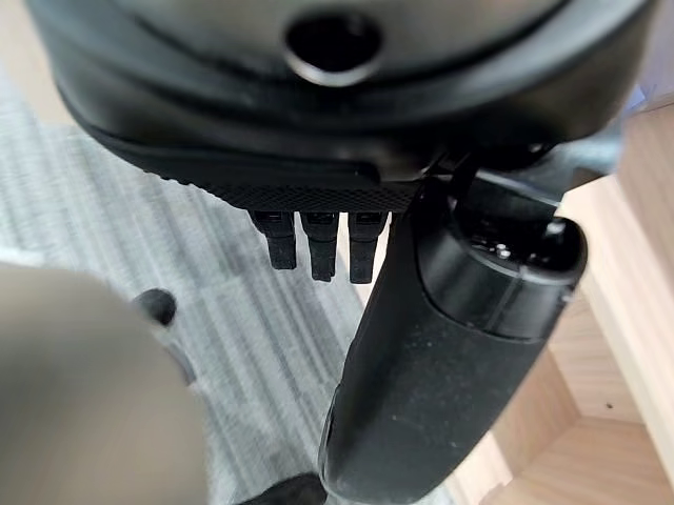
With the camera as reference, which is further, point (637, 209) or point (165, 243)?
point (165, 243)

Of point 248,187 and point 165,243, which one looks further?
point 165,243

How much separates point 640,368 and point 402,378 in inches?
11.48

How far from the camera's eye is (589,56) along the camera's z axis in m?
0.040

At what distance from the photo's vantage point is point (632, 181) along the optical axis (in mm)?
304

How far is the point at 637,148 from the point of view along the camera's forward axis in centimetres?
31.9

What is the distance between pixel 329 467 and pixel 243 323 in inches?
20.96

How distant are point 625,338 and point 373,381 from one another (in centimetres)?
28.1

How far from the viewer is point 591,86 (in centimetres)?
4.4

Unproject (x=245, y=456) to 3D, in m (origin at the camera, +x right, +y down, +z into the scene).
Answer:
(-0.182, 0.323, 0.541)

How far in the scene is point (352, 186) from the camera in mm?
67

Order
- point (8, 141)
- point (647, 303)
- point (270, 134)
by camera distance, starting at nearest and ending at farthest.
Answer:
point (270, 134), point (647, 303), point (8, 141)

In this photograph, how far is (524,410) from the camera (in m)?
0.614

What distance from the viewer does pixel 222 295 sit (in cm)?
58.0

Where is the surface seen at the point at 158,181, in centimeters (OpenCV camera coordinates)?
(-35.8, -15.4, 58.6)

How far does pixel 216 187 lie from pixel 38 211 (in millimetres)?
664

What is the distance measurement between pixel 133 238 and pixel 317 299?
0.341m

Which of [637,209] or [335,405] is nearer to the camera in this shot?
[335,405]

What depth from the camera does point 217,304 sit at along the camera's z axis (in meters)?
0.574

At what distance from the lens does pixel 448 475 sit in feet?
0.247

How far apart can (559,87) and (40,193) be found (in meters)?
0.740

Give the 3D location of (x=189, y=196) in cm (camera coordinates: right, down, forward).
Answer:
(-30.8, -12.9, 59.6)

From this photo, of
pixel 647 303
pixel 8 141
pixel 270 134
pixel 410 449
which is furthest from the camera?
pixel 8 141
